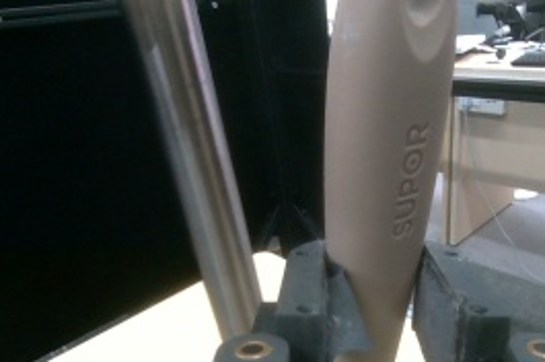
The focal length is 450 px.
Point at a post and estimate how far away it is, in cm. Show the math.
Position in the image: (194, 155)
Edges: (173, 170), (229, 154)
Apparent size = sqrt((229 - 173)^2 + (170 - 154)^2) = 58 px
Real size: about 1.8 cm
Depth = focal length * real size / apparent size = 450 * 1.8 / 58 = 14.0 cm
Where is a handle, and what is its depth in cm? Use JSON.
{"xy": [389, 186], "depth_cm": 8.5}
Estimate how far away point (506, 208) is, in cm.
232.0
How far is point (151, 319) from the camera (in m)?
0.62
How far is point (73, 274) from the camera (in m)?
1.15
